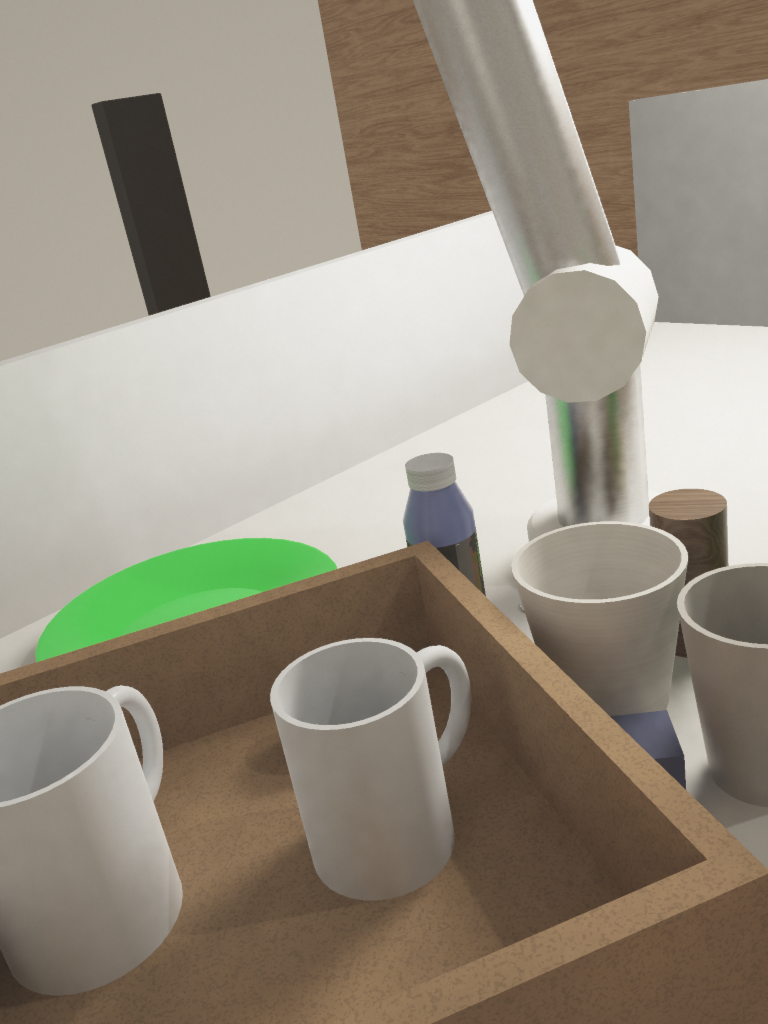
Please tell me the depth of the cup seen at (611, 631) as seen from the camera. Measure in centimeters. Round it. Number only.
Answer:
45
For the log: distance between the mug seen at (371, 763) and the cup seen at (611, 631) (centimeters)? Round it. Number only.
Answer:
14
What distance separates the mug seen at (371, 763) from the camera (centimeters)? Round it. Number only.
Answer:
38
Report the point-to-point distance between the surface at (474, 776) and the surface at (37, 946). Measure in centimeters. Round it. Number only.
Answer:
21
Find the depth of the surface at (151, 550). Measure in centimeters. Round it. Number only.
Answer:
88
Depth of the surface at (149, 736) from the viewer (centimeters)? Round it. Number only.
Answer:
46
